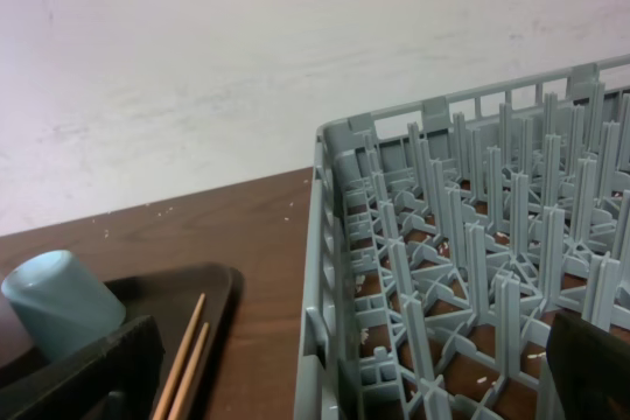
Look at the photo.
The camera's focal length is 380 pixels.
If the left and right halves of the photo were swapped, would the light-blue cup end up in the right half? yes
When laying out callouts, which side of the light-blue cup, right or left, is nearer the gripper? right
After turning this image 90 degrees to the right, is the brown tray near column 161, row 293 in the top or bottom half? top
